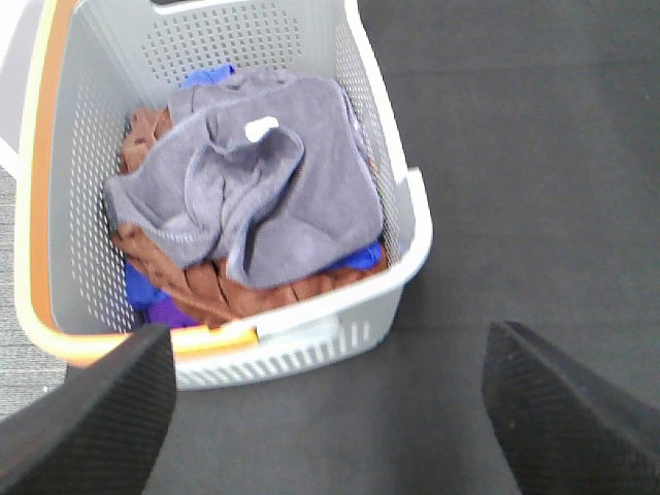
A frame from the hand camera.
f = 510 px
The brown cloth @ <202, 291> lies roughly 13.4 inches from the fingertips.
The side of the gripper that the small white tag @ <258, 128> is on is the left.
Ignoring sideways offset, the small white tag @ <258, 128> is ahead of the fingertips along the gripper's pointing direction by 13.8 inches.
